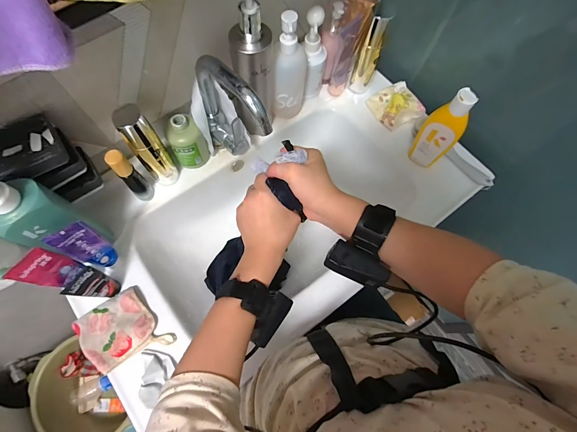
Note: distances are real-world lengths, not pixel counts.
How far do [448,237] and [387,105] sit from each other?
444 millimetres

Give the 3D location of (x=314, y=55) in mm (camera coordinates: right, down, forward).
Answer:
(50, -317, 610)

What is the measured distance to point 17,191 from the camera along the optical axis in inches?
14.81

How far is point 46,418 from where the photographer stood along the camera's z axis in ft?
3.257

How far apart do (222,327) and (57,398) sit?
122.4 cm

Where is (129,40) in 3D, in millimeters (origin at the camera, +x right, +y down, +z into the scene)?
(-235, -257, 442)

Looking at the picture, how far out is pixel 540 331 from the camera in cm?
24.4

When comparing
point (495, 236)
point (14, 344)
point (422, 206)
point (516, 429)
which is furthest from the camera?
point (14, 344)

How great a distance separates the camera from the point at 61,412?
104.6cm

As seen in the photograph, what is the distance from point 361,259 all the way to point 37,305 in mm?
1218

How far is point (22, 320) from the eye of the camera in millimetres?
966

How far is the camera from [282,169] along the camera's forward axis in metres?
0.367

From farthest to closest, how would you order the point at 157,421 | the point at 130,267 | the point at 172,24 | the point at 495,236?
the point at 495,236 > the point at 130,267 > the point at 172,24 > the point at 157,421

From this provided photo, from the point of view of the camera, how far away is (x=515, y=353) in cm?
25.2

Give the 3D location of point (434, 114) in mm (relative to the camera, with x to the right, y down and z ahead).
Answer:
(253, -175, 539)

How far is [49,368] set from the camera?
3.440 ft

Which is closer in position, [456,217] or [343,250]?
[343,250]

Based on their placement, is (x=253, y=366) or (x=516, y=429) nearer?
(x=516, y=429)

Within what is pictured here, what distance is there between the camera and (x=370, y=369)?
351 mm

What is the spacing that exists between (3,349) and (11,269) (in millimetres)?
893

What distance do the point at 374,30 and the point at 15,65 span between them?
0.577 metres

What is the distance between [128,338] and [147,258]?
150 mm

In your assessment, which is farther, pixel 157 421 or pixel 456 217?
pixel 456 217
